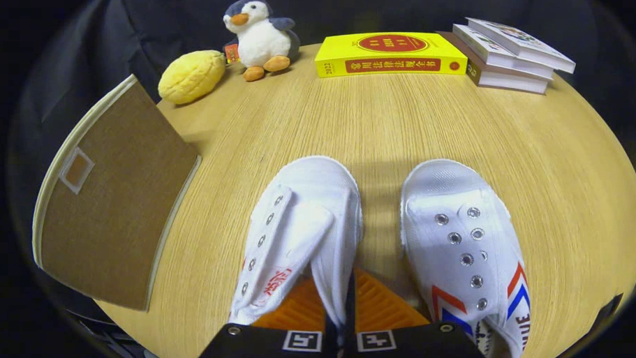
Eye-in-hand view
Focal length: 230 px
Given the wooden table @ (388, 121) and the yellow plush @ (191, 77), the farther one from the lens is the yellow plush.
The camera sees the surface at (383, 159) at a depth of 225 millimeters.
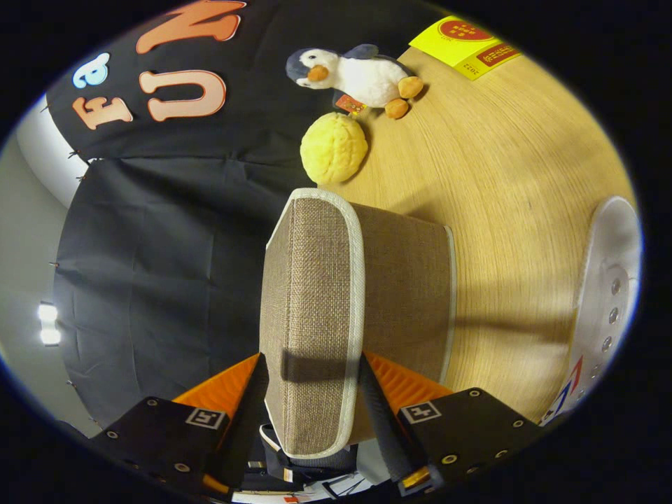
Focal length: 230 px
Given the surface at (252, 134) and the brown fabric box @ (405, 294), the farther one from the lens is the surface at (252, 134).
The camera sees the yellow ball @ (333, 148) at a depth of 389 millimeters.
